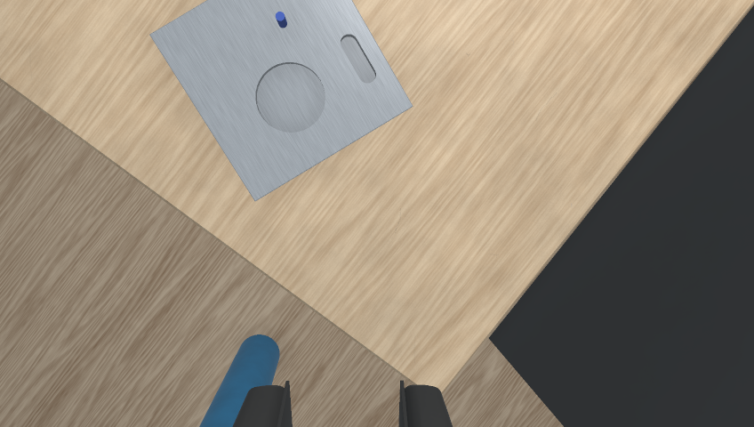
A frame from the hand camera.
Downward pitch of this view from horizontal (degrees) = 83°
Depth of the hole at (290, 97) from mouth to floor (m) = 0.006 m
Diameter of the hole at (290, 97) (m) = 0.047 m
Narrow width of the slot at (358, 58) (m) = 0.012 m
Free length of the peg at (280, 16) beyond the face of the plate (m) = 0.019 m
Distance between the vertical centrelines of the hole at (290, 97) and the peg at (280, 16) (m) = 0.049 m
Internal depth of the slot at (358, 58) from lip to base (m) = 0.008 m
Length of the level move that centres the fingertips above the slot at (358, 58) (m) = 0.115 m
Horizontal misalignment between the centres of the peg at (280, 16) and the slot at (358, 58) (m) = 0.055 m
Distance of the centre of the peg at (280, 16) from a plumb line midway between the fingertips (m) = 0.141 m
